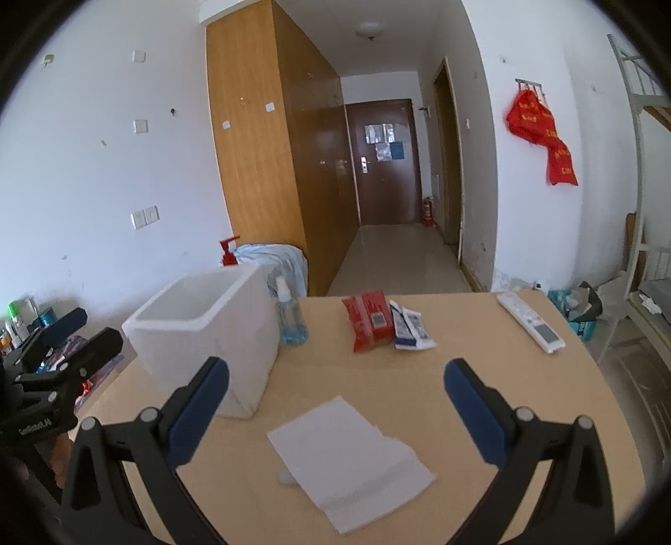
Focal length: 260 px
Need depth of the white foam box near (201, 335) from the camera. I need it in metres. Answer: ~0.238 m
Does the white remote near (531, 320) fall at a range of less than 0.3 m from the camera? (yes/no) Answer: no
How much distance separates the camera from the spot at pixel (393, 97), in metres? Answer: ~3.030 m
Does the gap between the lens and the white-and-blue packet near (409, 327) exceed 0.8 m? (yes/no) Answer: no
Seen from the camera, which is farther off, the flat white tissue sheet near (348, 457) or the wooden table near (482, 356)? Answer: the wooden table
How far is the spot at pixel (339, 138) from me, looking through this camera, in metres? Answer: ~2.781 m
What is the depth value of the red soft pack near (369, 320), in metres? Answer: ~0.422 m
